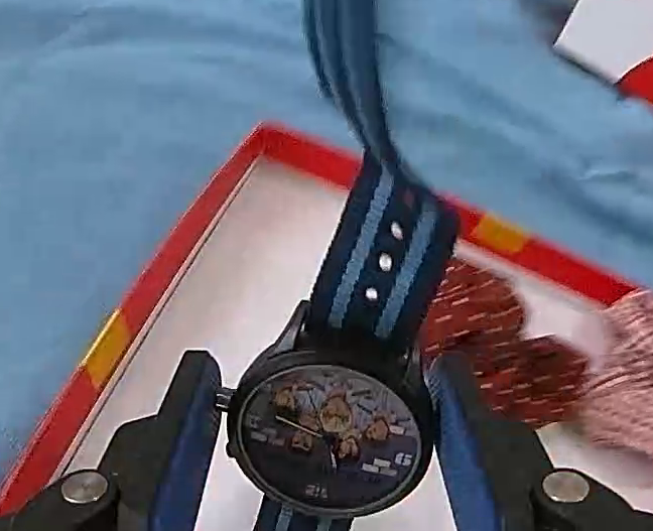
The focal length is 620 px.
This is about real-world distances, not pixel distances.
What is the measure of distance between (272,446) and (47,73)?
0.920 feet

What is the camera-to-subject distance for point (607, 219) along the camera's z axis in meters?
0.357

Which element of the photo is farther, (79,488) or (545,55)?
(545,55)

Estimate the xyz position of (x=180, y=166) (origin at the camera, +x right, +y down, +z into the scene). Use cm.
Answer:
(-7.1, -4.8, 29.4)

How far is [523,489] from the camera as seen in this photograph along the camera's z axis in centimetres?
8.2

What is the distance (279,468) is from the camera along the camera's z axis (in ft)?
0.386

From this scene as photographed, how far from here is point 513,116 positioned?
0.392 meters

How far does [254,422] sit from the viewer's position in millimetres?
117

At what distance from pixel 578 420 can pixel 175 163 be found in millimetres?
223

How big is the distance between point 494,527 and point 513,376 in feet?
0.522

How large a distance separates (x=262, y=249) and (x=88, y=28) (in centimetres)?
19.5

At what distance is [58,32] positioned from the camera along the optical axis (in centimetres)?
33.3

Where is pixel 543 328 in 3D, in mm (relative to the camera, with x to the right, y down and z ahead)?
(105, 32, 287)

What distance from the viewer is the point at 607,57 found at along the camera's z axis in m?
0.470

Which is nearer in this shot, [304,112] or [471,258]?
[471,258]

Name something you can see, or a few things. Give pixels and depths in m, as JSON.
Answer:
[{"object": "red-rimmed white tray", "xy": [171, 259], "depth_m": 0.239}, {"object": "watch", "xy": [330, 426], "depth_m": 0.115}]

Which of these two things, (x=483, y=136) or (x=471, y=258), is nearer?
(x=471, y=258)

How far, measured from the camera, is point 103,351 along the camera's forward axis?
20.0cm
